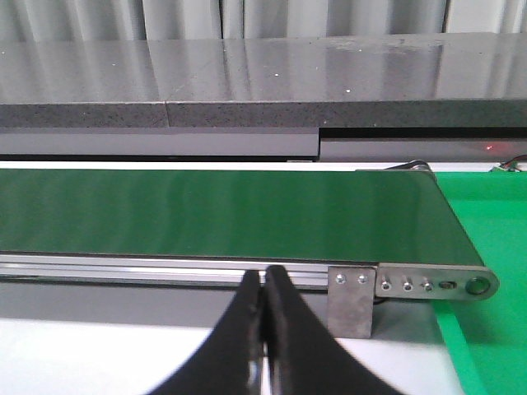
Question: What distance along the pointing axis separates the jaws from the metal bracket at (350, 284)?
Answer: 6 in

Question: Test item: indicate whether the metal bracket at (350, 284) is located left or right of the gripper.
Answer: right

